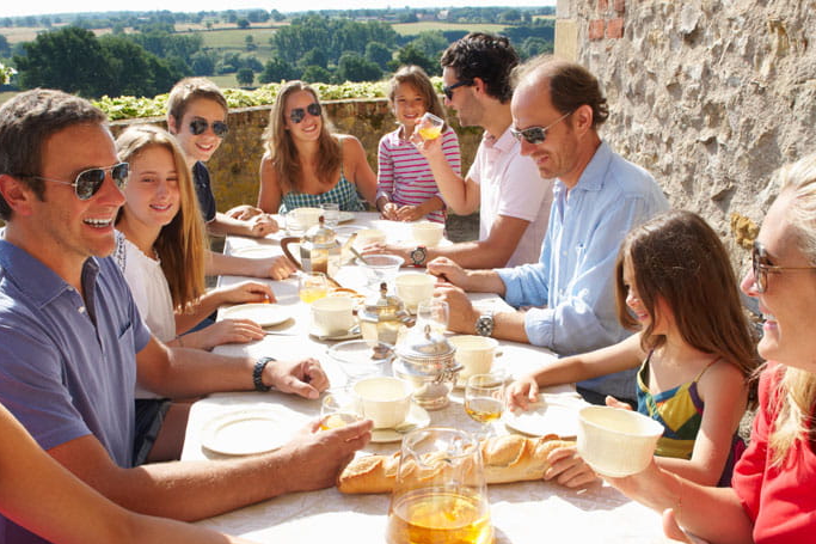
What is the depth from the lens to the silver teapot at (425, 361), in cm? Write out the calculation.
Opposite edges: (426, 323), (426, 410)
Real size parallel to the image plane ≈ 25.4 cm
Size in pixels = 410 − 323 = 87 px
Focal length ≈ 780 px
Distance = focal length × real size / size in pixels = 780 × 25.4 / 87 = 227.7 cm
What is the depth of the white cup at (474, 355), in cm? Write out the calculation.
Opposite edges: (451, 343), (497, 343)
Real size parallel to the image plane ≈ 14.6 cm
Size in pixels = 497 − 451 = 46 px
Distance = focal length × real size / size in pixels = 780 × 14.6 / 46 = 247.6 cm
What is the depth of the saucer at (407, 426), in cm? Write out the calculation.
Opposite edges: (373, 443), (424, 409)
Real size parallel to the image plane ≈ 16.7 cm
Size in pixels = √((424 − 373)² + (443 − 409)²) = 61 px
Distance = focal length × real size / size in pixels = 780 × 16.7 / 61 = 213.5 cm
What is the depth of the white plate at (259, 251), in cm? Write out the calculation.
Opposite edges: (230, 251), (282, 251)
Real size parallel to the image plane ≈ 30.1 cm
Size in pixels = 282 − 230 = 52 px
Distance = focal length × real size / size in pixels = 780 × 30.1 / 52 = 451.5 cm
